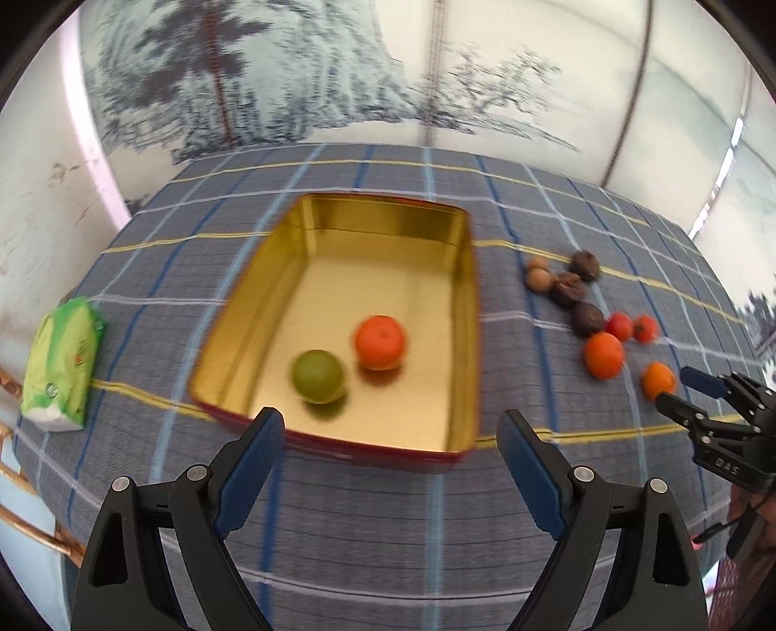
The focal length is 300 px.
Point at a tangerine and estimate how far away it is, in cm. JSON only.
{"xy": [378, 340], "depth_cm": 20.2}
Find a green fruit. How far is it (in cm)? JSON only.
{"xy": [316, 371], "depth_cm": 18.4}
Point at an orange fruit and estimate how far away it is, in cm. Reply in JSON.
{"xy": [605, 353], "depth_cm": 20.3}
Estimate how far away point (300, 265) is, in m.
0.285
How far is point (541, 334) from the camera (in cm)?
24.8
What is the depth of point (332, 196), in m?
0.286
